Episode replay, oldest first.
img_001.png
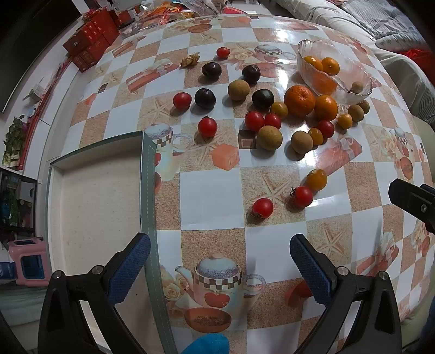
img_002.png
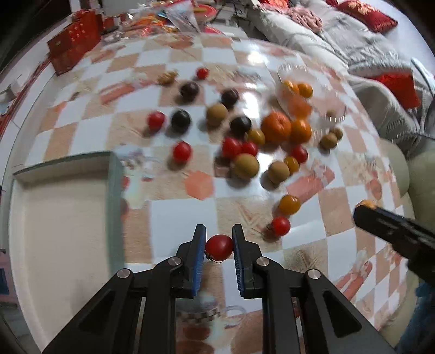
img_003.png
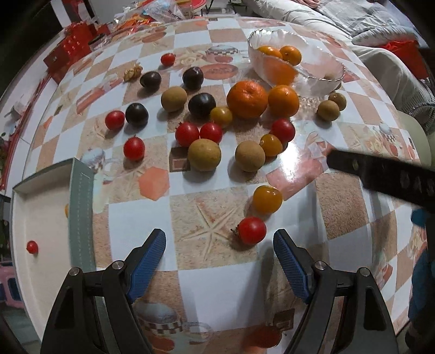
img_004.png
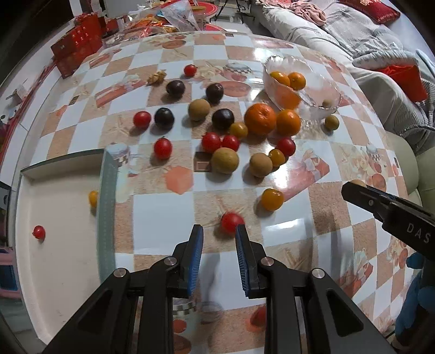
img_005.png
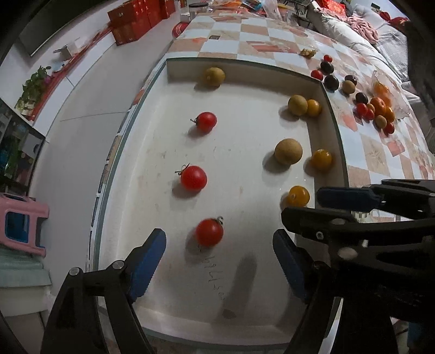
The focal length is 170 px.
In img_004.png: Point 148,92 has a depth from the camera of 8.3 inches.
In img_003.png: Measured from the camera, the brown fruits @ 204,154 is 4.9 inches away.
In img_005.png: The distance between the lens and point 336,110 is 7.4 inches.
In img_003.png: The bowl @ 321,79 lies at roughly 4.6 inches from the camera.
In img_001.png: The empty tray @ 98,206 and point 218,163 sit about 6.6 inches from each other.
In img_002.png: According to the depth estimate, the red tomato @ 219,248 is 4.4 inches from the camera.
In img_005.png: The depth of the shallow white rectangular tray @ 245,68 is 6.8 inches.
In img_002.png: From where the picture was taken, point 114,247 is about 4.4 inches away.
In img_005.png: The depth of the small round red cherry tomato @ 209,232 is 4.8 inches.
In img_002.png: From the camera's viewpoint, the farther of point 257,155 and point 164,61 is point 164,61.
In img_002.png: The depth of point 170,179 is 6.6 inches.
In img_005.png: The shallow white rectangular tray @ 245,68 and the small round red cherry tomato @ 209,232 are 7.6 inches apart.
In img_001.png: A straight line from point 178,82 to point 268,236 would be 9.4 inches long.
